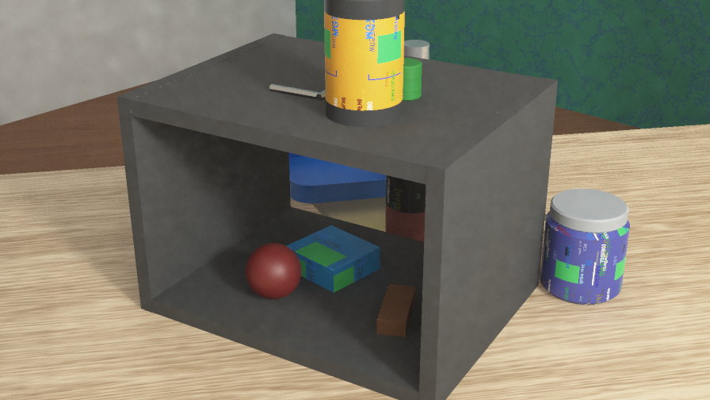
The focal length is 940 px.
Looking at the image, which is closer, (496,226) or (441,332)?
(441,332)

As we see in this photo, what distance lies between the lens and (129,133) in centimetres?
88.7

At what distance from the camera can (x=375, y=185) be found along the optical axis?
1.206 m

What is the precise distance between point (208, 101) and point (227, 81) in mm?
61

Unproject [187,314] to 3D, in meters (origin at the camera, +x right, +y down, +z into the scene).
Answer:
(-0.167, 0.114, 0.942)

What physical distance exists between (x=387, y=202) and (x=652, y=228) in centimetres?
32.5

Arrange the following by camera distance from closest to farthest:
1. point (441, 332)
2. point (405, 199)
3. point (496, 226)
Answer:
point (441, 332), point (496, 226), point (405, 199)

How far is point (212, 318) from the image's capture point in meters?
0.929

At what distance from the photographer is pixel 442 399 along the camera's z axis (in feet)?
2.725

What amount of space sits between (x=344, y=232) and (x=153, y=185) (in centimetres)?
22.1

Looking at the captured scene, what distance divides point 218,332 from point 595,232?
0.387 m

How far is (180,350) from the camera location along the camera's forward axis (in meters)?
0.908

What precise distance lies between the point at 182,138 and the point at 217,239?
140 mm

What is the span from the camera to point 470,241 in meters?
0.805

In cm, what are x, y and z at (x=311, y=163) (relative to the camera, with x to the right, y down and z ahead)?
(-6.0, -5.1, 131.0)

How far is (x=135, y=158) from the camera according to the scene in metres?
0.896

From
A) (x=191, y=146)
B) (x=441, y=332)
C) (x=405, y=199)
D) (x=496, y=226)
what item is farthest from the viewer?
(x=405, y=199)

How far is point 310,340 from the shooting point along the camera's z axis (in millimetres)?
894

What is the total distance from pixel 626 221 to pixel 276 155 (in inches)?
15.85

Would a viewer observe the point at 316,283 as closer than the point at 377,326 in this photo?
No

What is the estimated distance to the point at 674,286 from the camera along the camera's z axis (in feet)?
3.327

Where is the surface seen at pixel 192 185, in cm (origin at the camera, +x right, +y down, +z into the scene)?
(-16.9, -1.5, 97.9)

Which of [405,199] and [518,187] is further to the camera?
[405,199]
